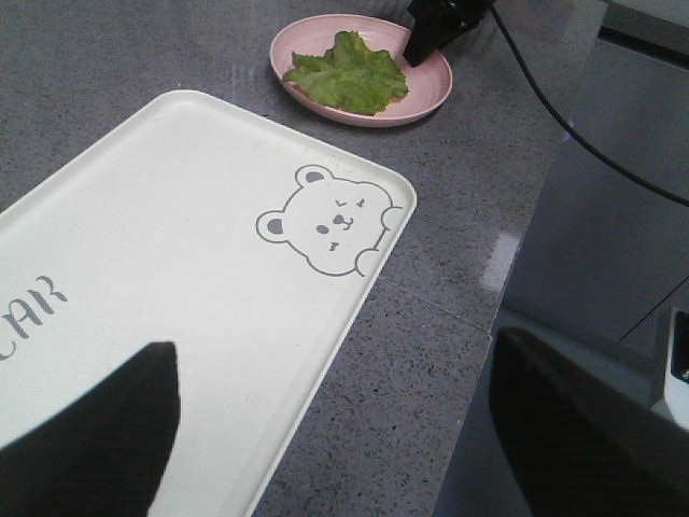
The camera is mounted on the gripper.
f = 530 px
Q: With 100 mm more along my pointing direction, would I still be short of the tray located at <213, 231>?
A: Yep
Q: For alignment with the tray located at <213, 231>, is a left correction of the hand required?
A: Yep
